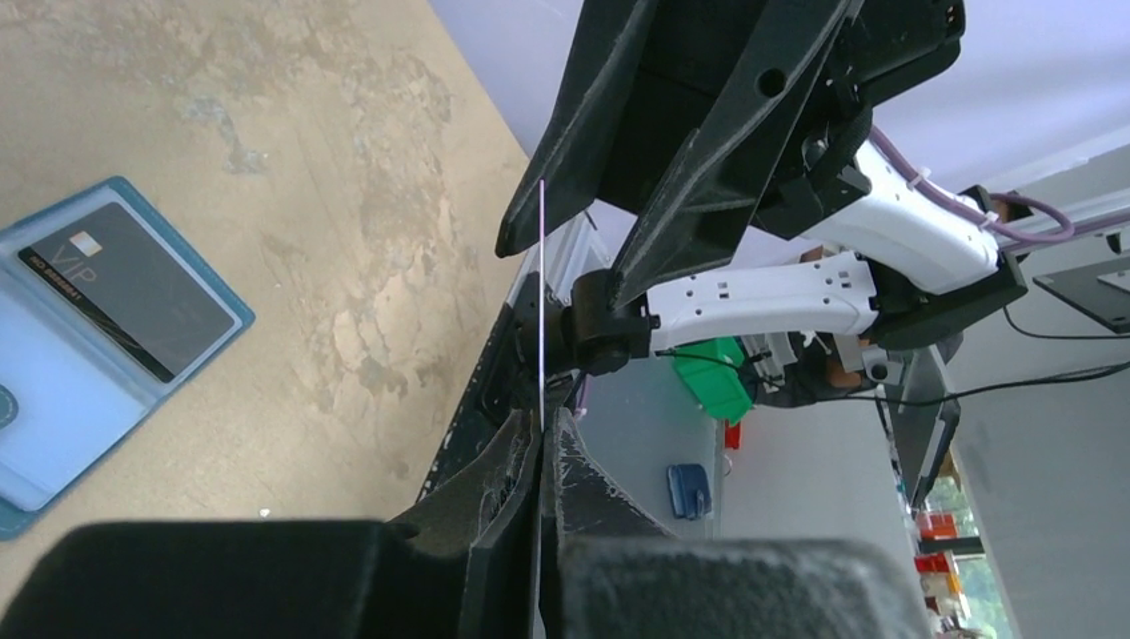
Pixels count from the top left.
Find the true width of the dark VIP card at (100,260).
53 millimetres.

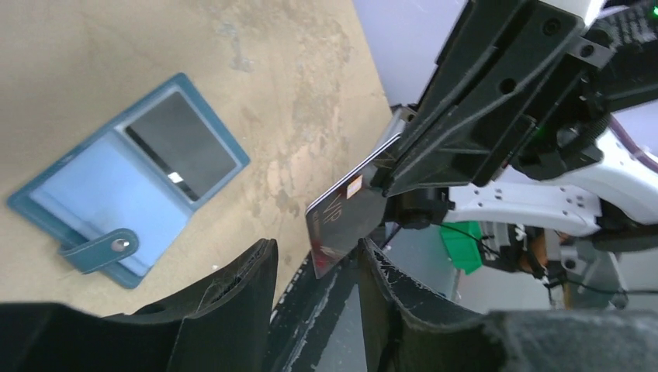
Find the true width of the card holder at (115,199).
102 millimetres.

